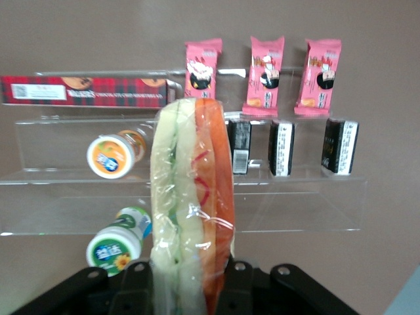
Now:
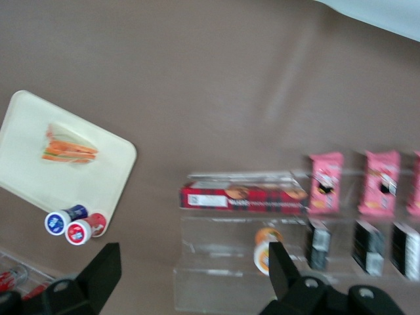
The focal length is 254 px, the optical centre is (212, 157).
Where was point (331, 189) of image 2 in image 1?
[206, 83]
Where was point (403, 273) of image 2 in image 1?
[273, 172]
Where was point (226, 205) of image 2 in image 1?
[64, 98]
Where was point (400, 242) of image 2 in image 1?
[273, 137]
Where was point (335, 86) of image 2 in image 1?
out of view
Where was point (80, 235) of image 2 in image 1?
out of view
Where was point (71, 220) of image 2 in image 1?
out of view
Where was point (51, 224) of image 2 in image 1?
out of view
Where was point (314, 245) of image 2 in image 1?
hidden
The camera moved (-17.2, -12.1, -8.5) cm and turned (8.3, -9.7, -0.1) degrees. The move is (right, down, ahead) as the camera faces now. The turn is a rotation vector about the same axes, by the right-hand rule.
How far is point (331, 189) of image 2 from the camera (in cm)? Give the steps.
In image 1: (206, 83)
Lens distortion: small
Without the rotation = (206, 83) rotated by (-8.3, 9.7, 0.1) degrees = (249, 121)
Shift in x = 249 - 331 = -82 px
Pixels from centre = 249 - 212 = 37 px
Depth = (focal length · move right - pixels from centre · move ahead) / shift = (254 · (-17.2) - 37 · (-8.5)) / (-82) = (-4368.8 - (-314.5)) / (-82) = -4054.3 / (-82) = 49.4 cm
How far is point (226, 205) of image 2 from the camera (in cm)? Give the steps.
In image 1: (64, 98)
Lens distortion: small
Without the rotation = (64, 98) rotated by (-8.3, 9.7, 0.1) degrees = (119, 139)
Shift in x = 119 - 226 = -107 px
Pixels from centre = 119 - 212 = -93 px
Depth = (focal length · move right - pixels from centre · move ahead) / shift = (254 · (-17.2) - (-93) · (-8.5)) / (-107) = (-4368.8 - 790.5) / (-107) = -5159.3 / (-107) = 48.2 cm
